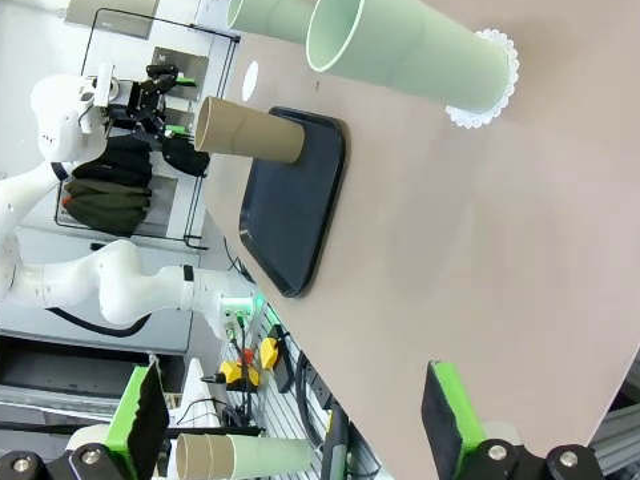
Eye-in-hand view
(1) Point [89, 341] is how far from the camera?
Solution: The depth of point [89, 341] is 445 centimeters.
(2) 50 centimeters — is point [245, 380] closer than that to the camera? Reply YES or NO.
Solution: NO
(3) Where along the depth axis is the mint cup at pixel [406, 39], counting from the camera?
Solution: The distance from the camera to the mint cup at pixel [406, 39] comes out to 33 centimeters.
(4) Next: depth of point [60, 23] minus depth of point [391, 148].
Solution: Relative to the camera, point [60, 23] is deeper than point [391, 148] by 313 centimeters.
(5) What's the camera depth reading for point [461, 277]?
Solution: The z-distance from the camera to point [461, 277] is 41 centimeters.
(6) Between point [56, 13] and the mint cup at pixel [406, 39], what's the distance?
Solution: Going straight from point [56, 13] to the mint cup at pixel [406, 39] covers 454 centimeters.
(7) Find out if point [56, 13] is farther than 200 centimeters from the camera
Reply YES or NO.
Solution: YES
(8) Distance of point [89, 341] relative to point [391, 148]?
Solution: Between point [391, 148] and point [89, 341], the distance is 474 centimeters.
